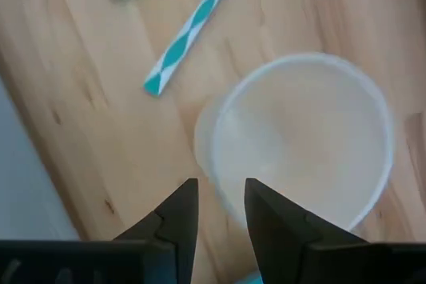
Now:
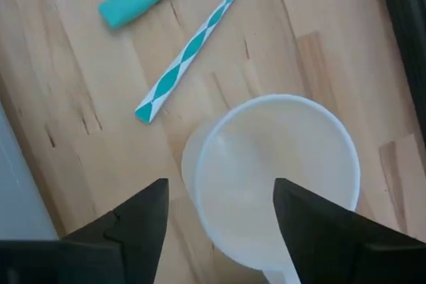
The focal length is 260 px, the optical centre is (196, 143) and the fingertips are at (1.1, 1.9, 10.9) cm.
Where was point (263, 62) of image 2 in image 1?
[278, 25]
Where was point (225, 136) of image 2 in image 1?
[239, 107]
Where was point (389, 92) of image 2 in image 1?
[417, 57]
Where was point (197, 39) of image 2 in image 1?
[206, 3]
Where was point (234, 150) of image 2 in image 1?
[249, 123]
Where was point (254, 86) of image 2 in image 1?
[269, 53]
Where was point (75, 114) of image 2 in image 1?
[80, 90]
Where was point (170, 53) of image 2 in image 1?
[179, 19]
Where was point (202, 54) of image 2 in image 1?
[213, 19]
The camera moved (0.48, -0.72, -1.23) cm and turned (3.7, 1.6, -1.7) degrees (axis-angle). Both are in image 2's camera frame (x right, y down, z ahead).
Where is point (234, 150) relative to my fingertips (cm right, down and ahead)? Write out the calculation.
Same point in image 1: (249, 123)
Lens distortion: small
Without the rotation = (249, 123) rotated by (-3.7, -1.6, 1.7) degrees = (242, 141)
Parallax in y = 141 - 150 = -9 px, too small to triangulate
Estimated depth ≈ 22.1 cm
Right of the camera = (x - centre x) * depth / focal length = (234 - 196) * 22.1 / 260 = 3.2 cm
Down from the camera = (y - centre y) * depth / focal length = (150 - 143) * 22.1 / 260 = 0.6 cm
Offset = (right, down, depth) - fingertips = (3.2, 0.6, 22.1) - (1.1, 1.9, 10.9) = (2.1, -1.3, 11.2) cm
If I closed now, would that point be between the fingertips? no
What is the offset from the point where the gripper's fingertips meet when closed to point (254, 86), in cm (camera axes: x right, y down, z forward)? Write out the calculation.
Same point in image 1: (269, 53)
Lens distortion: small
Without the rotation = (269, 53) rotated by (-3.7, -1.6, 1.7) degrees = (262, 74)
Parallax in y = 74 - 86 = -12 px
Pixels from centre = 74 - 143 = -69 px
Depth = (focal length * move down - pixels from centre * move ahead) / parallax = (260 * (-0.72) - (-69) * (-1.23)) / (-12) = (-187.2 - 84.87) / (-12) = -272.07 / (-12) = 22.7 cm
Right of the camera = (x - centre x) * depth / focal length = (254 - 196) * 22.7 / 260 = 5.1 cm
Down from the camera = (y - centre y) * depth / focal length = (86 - 143) * 22.7 / 260 = -5.0 cm
Offset = (right, down, depth) - fingertips = (5.1, -5.0, 22.7) - (1.1, 1.9, 10.9) = (4.0, -6.9, 11.8) cm
If I closed now, would that point be between the fingertips? no
